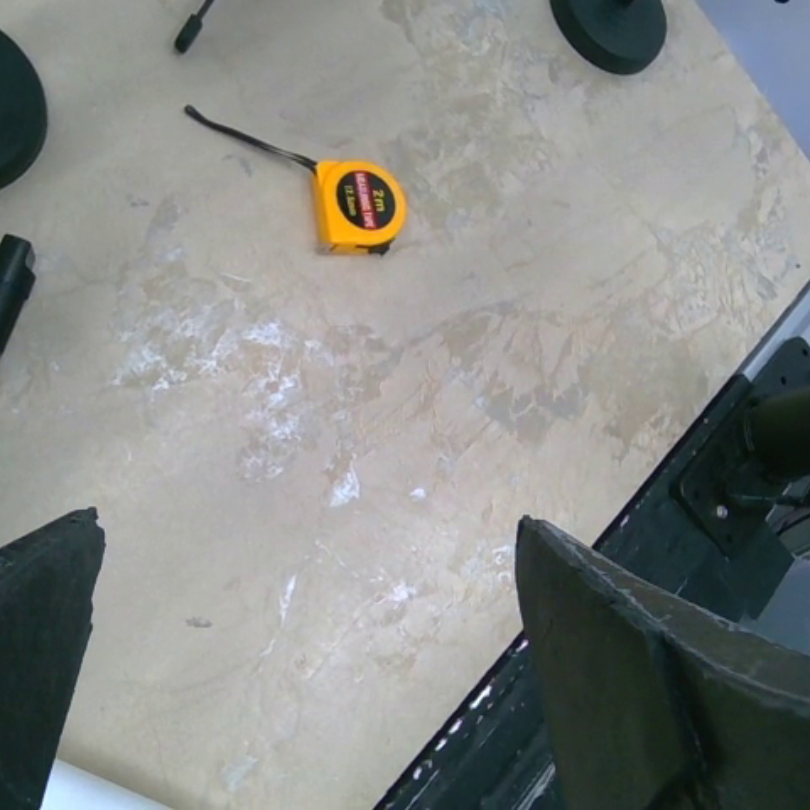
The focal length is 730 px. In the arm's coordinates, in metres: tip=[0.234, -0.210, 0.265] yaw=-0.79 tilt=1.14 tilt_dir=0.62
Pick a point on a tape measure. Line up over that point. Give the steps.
Tape measure: pixel (360, 203)
Spot straight below the gripper: (165, 581)
Error right in the image: about 0.097 m
Error up in the image: about 0.227 m
Image right, in the arm's axes = (cos(yaw), sin(yaw)) = (cos(-0.79), sin(-0.79)) = (0.704, -0.710)
Image up, in the arm's axes = (-sin(yaw), cos(yaw)) = (0.710, 0.704)
Move = error right * image right + error up * image up = 0.097 * (0.704, -0.710) + 0.227 * (0.710, 0.704) = (0.229, 0.091) m
Goal = tip + move = (0.234, -0.210) + (0.229, 0.091) = (0.463, -0.119) m
Distance to move = sqrt(0.229^2 + 0.091^2) = 0.246 m
Lined up before moving (within 0.02 m)? 0.246 >= 0.02, so no
